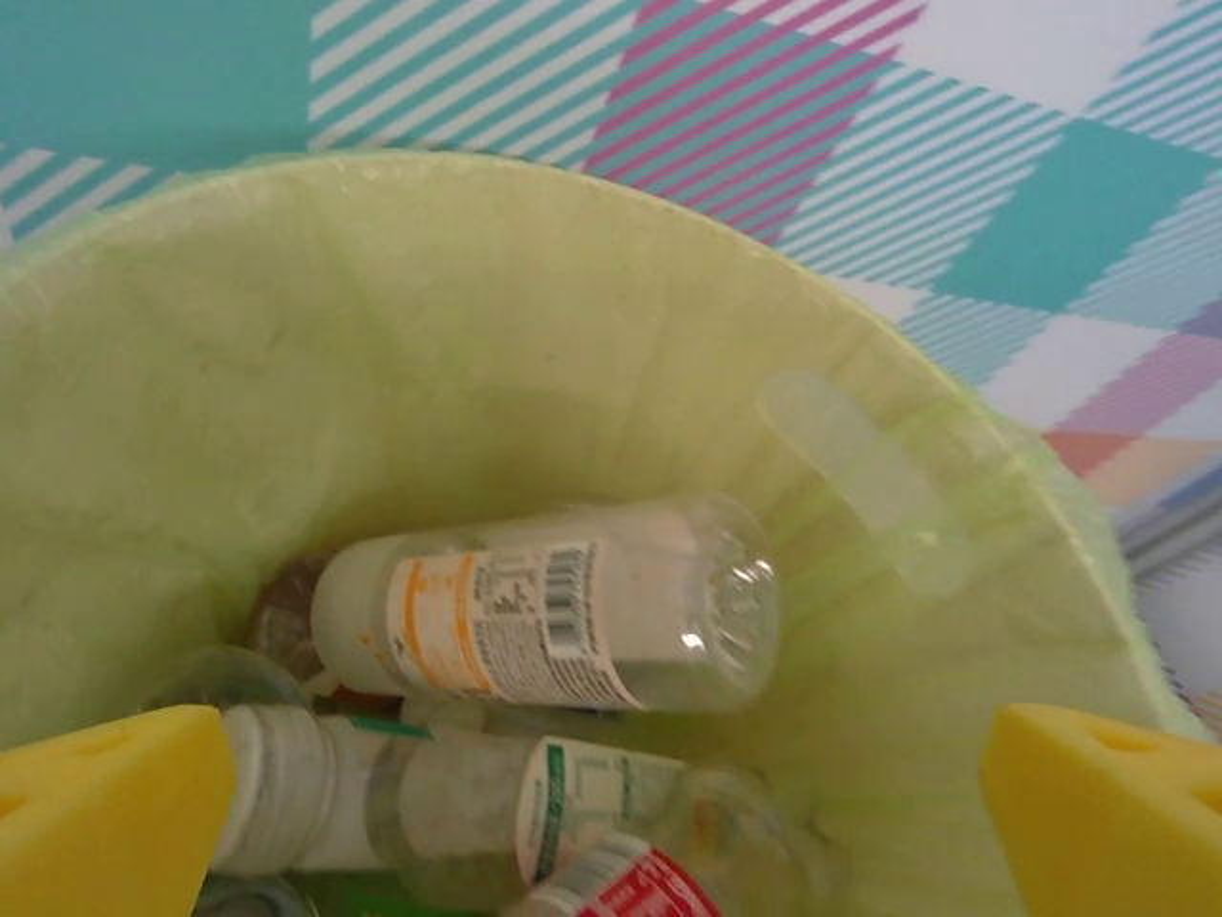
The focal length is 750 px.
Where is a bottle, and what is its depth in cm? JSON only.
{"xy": [638, 606], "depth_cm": 19.4}
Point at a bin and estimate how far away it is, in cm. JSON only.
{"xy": [264, 363], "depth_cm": 21.0}
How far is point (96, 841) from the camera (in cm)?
7.0
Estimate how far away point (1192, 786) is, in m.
0.07
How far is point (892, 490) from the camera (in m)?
0.23
